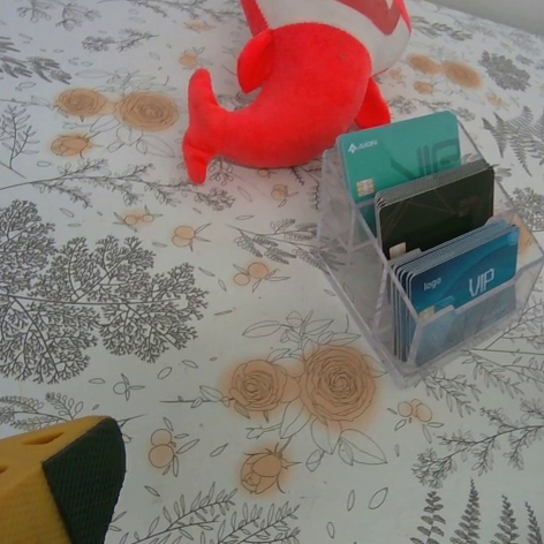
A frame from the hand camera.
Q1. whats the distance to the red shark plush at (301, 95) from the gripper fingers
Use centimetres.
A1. 23.2 centimetres

